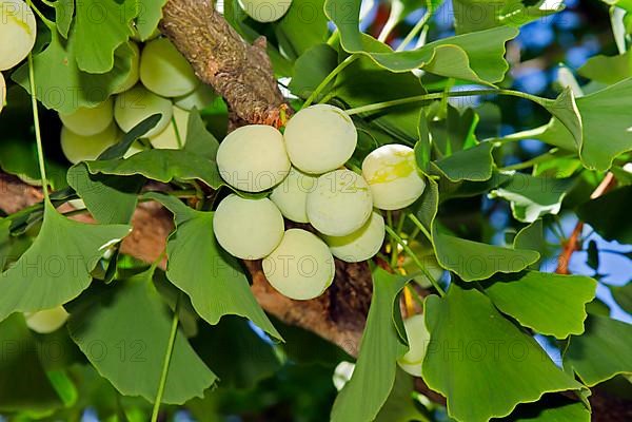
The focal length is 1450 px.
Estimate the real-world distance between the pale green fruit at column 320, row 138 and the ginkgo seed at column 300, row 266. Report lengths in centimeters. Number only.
5.2
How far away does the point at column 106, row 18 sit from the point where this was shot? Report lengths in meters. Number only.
0.473
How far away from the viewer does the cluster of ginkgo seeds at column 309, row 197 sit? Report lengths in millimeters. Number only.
487
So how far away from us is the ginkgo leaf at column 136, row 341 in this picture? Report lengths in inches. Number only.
21.4
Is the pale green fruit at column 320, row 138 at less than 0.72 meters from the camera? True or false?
True
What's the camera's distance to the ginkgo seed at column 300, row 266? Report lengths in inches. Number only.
19.6
